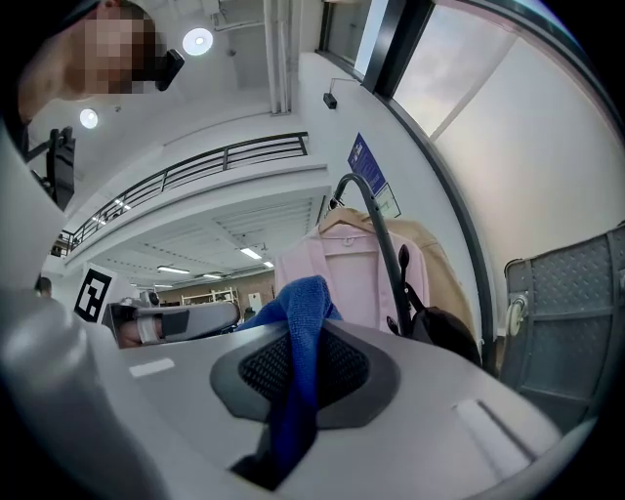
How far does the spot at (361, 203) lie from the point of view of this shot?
112.6 cm
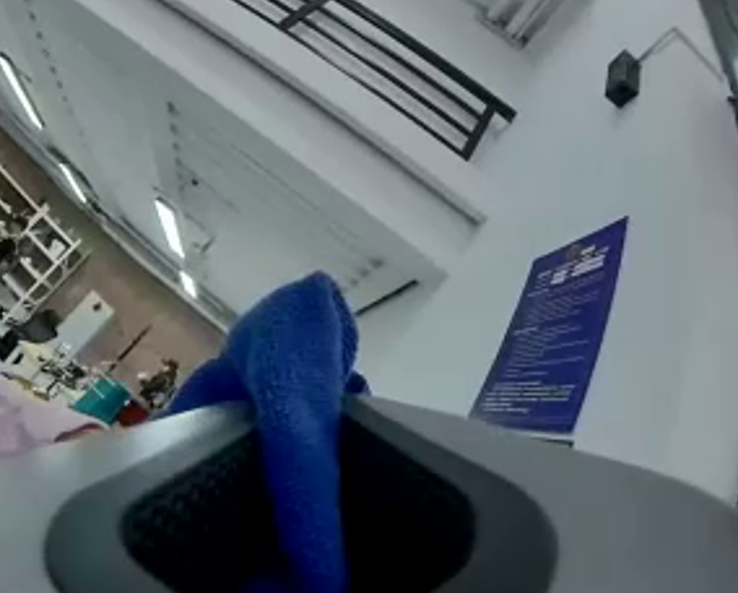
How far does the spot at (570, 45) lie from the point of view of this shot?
188.5 cm
